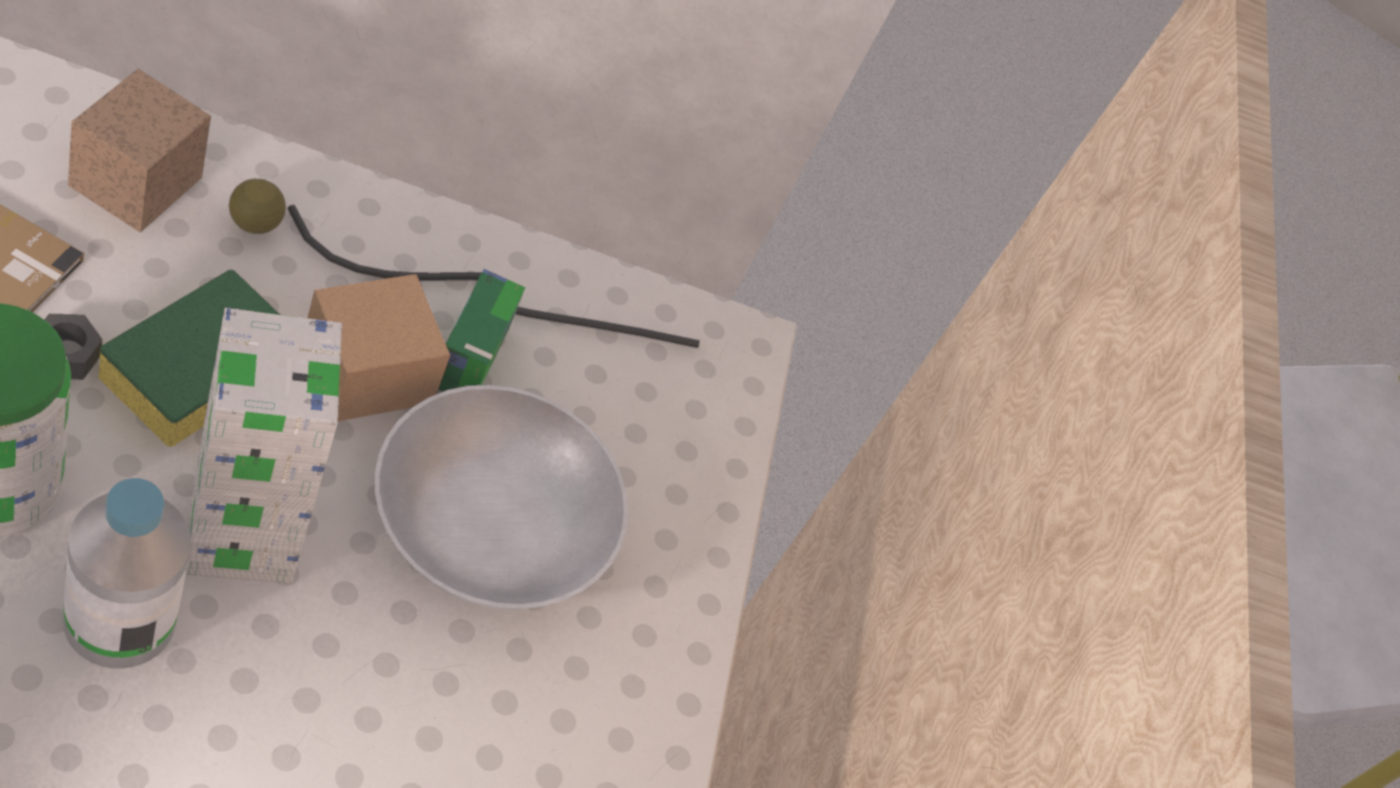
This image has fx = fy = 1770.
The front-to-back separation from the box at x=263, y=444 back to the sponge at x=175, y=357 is 16.0 centimetres.
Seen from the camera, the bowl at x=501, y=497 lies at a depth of 121.0 centimetres.
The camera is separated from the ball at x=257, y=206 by 124.4 centimetres.
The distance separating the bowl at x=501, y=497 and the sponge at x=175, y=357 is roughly 23.4 centimetres.
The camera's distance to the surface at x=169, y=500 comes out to 113.5 centimetres.
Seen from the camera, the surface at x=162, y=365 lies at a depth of 114.7 centimetres.
